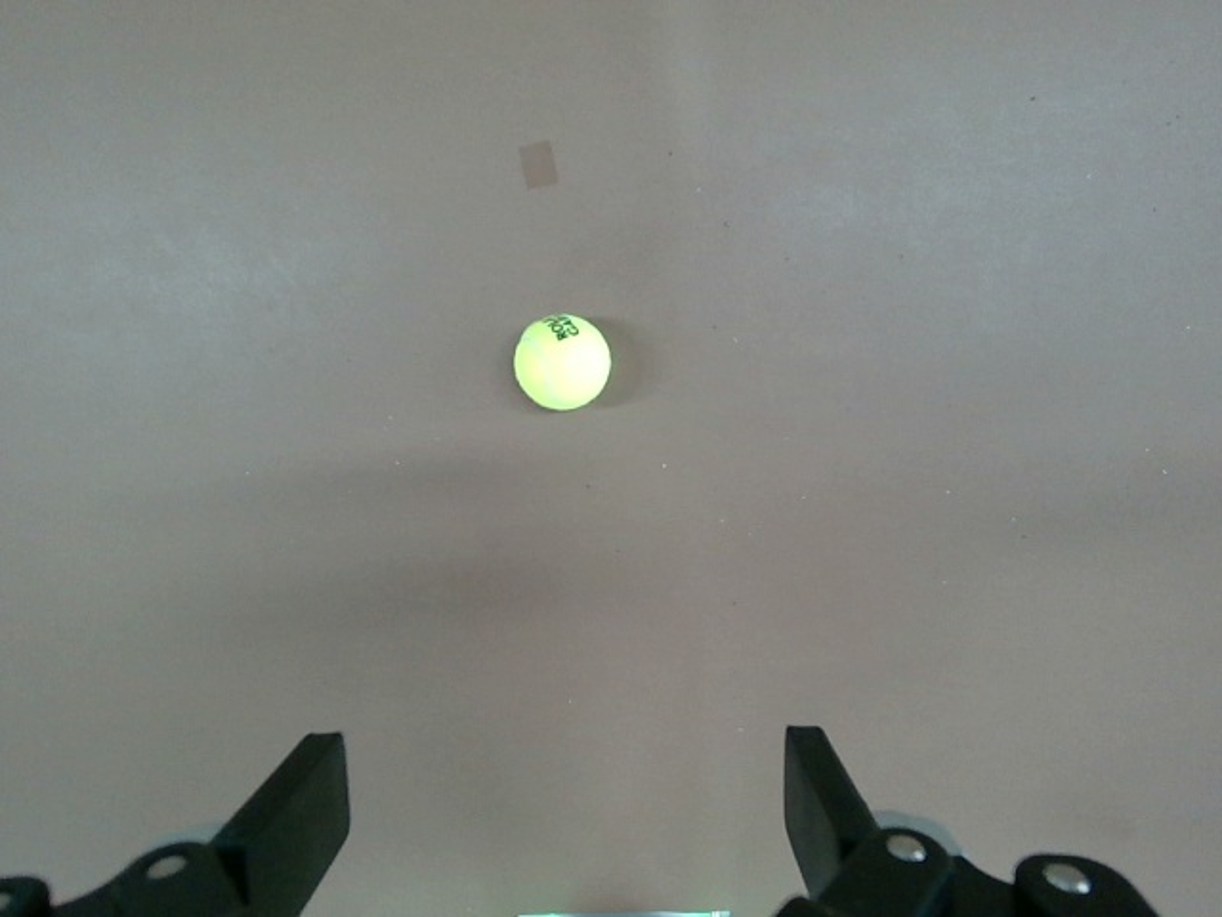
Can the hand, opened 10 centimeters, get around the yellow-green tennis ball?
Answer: yes
